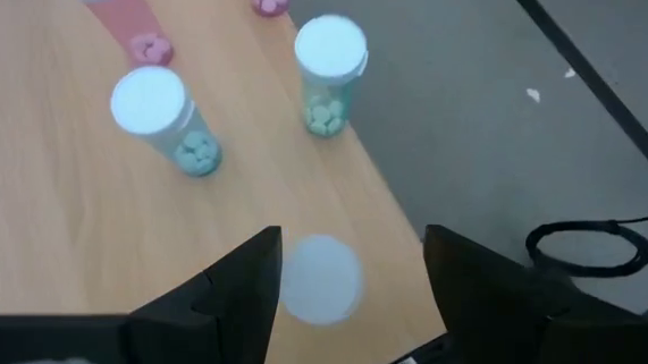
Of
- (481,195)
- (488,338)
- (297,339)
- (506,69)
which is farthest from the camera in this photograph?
(506,69)

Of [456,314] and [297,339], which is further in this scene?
[297,339]

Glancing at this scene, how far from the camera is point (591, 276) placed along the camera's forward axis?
1.10 m

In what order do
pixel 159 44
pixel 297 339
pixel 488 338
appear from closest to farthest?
pixel 488 338 < pixel 297 339 < pixel 159 44

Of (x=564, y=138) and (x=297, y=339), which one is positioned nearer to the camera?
(x=297, y=339)

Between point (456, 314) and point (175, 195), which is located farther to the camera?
point (175, 195)

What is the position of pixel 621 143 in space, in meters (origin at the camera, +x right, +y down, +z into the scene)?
(1.006, -0.131, 1.247)

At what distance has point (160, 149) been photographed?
143 millimetres

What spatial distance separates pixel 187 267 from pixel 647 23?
1907 millimetres

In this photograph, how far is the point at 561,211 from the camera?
1.17 m

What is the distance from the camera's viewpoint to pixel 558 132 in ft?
4.11

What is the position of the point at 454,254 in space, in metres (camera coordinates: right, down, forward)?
(0.031, 0.017, 0.087)

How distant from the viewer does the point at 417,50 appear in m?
1.32

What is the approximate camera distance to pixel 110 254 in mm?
171

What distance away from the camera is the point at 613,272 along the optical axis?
1066 mm

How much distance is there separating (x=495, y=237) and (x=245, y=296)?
3.977ft

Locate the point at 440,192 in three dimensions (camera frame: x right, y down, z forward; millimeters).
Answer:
(372, 32, 1179)

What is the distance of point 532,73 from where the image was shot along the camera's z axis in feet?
4.31

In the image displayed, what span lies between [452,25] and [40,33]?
1.41m

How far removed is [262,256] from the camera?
0.08 m

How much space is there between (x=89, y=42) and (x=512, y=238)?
1.21 meters

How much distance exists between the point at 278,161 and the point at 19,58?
157 mm

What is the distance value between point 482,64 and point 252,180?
1.35 m
